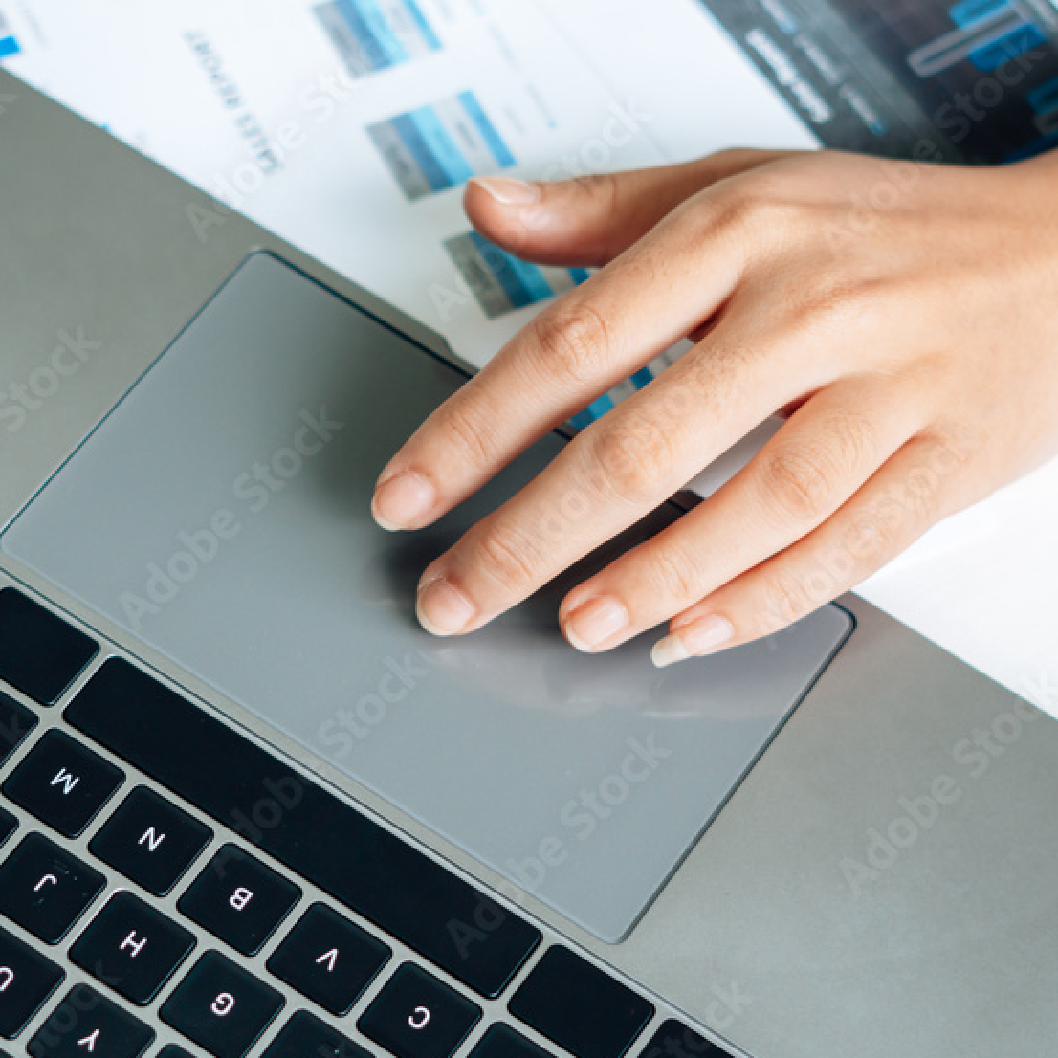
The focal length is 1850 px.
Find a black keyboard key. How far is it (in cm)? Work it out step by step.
Location: (305, 825)
Opposite edges: (87, 687), (519, 967)
Apparent size = √((519 - 87)² + (967 - 687)²) = 515 px
Actual size ≈ 9.2 cm
Distance from the camera = focal length × actual size / apparent size = 1850 × 9.2 / 515 = 33.0 cm
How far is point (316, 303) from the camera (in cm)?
37.1
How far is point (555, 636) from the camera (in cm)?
35.4
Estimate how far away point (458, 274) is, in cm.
39.5
